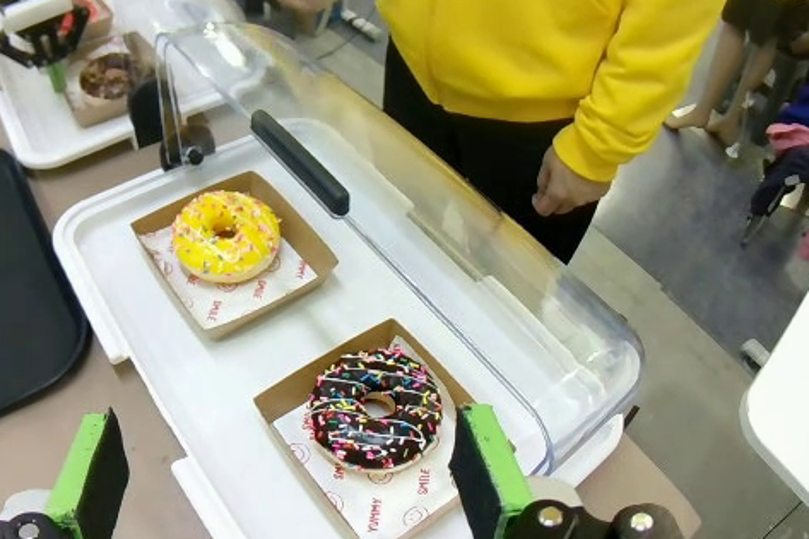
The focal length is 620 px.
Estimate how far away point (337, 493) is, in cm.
40.2
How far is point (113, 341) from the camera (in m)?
0.462
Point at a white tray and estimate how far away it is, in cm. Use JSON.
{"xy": [202, 384], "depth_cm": 46.0}
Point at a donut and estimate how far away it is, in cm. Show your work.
Position in the image: (363, 440)
Edges: (310, 408), (442, 408)
Size in the image = 442 - 310 = 132 px
Physical size ≈ 9.2 cm
Depth = focal length * physical size / size in the image = 620 * 9.2 / 132 = 43.2 cm
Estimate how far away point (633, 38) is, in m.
0.481
